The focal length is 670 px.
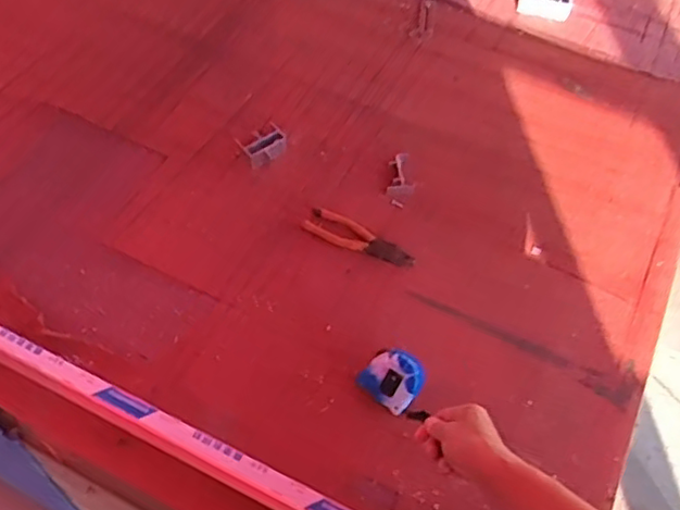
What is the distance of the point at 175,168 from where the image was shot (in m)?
1.054

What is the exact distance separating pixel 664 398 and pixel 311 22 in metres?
1.147

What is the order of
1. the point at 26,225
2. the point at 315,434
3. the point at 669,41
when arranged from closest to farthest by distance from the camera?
the point at 315,434, the point at 26,225, the point at 669,41

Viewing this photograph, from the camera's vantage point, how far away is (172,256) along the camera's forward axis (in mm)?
963

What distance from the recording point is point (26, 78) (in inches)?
45.24

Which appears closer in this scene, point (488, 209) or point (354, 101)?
point (488, 209)

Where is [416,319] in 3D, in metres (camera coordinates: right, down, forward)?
(0.104, 0.087, 0.915)

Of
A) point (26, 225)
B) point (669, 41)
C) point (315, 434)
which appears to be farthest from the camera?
point (669, 41)

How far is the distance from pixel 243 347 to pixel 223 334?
35 mm

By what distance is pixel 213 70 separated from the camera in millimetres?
1201

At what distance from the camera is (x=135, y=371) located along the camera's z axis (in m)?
0.869

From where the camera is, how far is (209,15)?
4.198 ft

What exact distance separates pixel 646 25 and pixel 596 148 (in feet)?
0.901

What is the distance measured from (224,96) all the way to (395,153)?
0.332 metres

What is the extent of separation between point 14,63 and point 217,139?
1.288ft

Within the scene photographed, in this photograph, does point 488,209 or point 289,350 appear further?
point 488,209

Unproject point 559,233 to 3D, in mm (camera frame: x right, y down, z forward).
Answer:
(325, -32, 995)

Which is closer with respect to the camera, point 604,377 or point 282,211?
point 604,377

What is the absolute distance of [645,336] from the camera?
891mm

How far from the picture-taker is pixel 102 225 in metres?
0.994

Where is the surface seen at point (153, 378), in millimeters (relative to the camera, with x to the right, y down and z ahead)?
(-239, 159, 863)

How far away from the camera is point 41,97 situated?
115.6 cm

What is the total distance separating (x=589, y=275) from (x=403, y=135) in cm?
36.8
